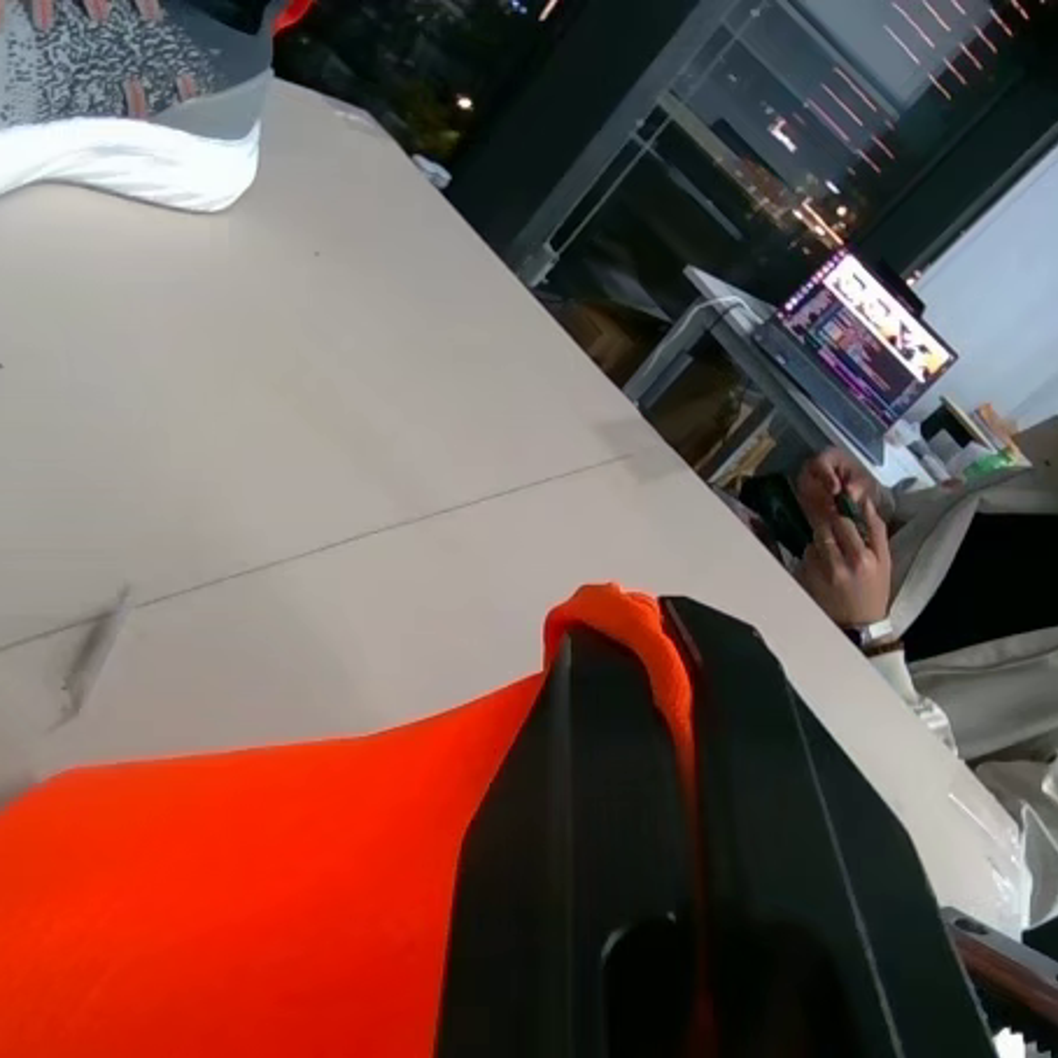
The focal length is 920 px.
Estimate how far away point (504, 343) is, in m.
0.617
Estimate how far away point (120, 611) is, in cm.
26.7
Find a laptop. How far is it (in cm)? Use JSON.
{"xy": [847, 336], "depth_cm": 153.1}
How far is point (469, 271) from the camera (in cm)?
66.8
